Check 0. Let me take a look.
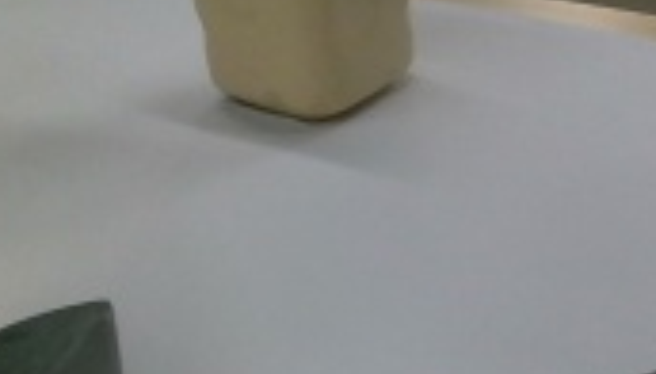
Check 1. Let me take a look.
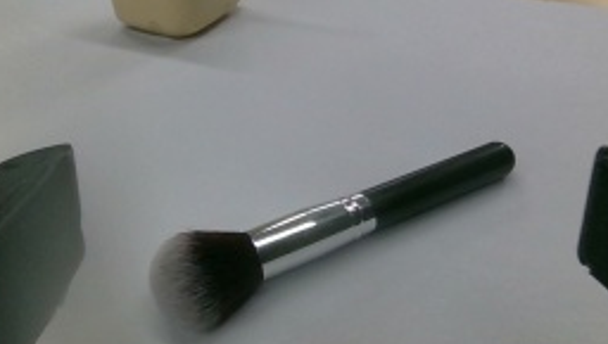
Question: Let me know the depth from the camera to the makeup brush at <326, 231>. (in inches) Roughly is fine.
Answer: Approx. 8 in.

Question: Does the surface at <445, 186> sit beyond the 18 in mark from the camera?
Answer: No.

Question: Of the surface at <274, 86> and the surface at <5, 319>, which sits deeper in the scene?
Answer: The surface at <274, 86>.

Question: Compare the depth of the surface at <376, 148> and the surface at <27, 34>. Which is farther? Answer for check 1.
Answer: The surface at <27, 34>.

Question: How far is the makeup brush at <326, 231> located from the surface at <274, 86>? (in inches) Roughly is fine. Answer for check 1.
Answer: Approx. 5 in.

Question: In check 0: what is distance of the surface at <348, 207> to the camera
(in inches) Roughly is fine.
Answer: Approx. 13 in.

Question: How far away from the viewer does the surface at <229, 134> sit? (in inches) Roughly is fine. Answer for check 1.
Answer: Approx. 11 in.

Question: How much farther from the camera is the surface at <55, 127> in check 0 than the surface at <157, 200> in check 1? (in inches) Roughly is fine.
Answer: 7 in.

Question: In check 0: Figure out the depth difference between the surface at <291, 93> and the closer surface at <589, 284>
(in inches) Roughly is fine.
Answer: Approx. 5 in.

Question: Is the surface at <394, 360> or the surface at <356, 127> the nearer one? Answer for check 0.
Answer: The surface at <394, 360>.

